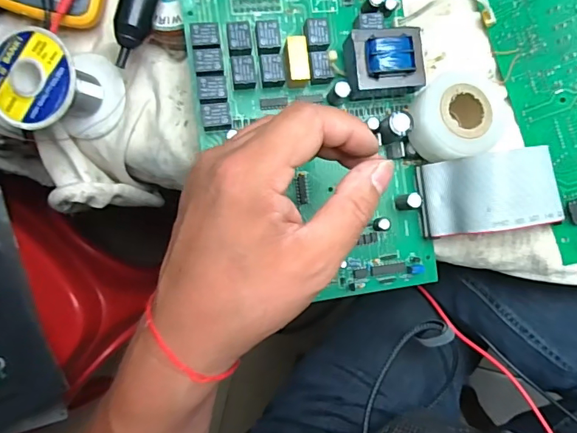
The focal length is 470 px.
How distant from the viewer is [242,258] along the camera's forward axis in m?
0.194

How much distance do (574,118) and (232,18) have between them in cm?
24.6

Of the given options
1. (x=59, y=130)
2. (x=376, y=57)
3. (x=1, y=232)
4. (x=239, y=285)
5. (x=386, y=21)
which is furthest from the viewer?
(x=1, y=232)

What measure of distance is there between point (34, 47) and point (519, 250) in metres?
0.364

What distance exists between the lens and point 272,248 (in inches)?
7.80

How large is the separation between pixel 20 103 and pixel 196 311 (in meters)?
0.213

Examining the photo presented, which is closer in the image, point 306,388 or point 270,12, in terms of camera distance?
point 270,12

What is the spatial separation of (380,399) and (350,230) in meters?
0.290

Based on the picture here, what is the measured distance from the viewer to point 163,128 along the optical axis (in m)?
0.366

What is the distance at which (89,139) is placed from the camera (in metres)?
0.383

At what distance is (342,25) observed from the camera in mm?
337

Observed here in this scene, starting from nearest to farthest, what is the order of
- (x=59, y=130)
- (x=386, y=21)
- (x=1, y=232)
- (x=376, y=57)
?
1. (x=376, y=57)
2. (x=386, y=21)
3. (x=59, y=130)
4. (x=1, y=232)

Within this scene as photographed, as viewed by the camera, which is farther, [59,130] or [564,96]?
[59,130]

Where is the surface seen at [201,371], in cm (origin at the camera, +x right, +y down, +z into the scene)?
(-3.8, 6.8, 20.8)

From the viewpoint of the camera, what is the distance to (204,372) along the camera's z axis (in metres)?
0.209

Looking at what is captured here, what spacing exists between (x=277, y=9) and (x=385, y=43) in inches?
3.22

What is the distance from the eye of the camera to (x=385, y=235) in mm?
341

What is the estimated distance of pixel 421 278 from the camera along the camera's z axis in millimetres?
342

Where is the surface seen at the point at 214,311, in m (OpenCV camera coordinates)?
(-0.031, 0.040, 0.201)

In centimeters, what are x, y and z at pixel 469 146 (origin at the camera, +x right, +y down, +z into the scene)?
(11.9, -4.6, 30.2)

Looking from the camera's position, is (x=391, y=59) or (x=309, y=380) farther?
(x=309, y=380)

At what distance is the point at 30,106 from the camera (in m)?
0.319

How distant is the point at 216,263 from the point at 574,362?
1.096ft
